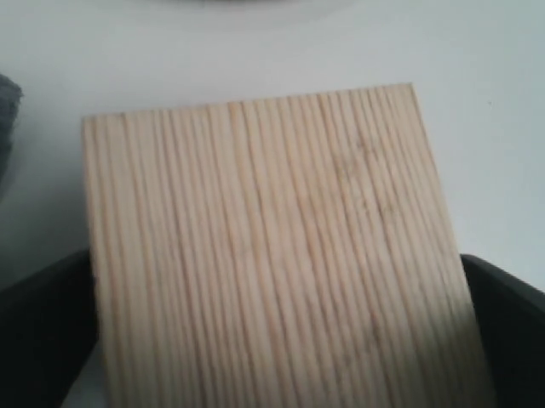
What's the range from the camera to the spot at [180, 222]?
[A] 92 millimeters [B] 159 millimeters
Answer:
A
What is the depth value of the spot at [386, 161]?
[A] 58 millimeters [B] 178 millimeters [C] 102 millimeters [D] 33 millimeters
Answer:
C
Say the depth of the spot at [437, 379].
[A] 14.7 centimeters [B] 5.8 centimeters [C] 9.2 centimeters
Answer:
C
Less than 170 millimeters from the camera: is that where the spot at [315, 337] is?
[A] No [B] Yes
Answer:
B
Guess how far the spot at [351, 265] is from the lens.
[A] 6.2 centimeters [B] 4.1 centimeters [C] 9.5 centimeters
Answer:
C
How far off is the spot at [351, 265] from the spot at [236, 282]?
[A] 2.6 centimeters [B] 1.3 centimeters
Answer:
A
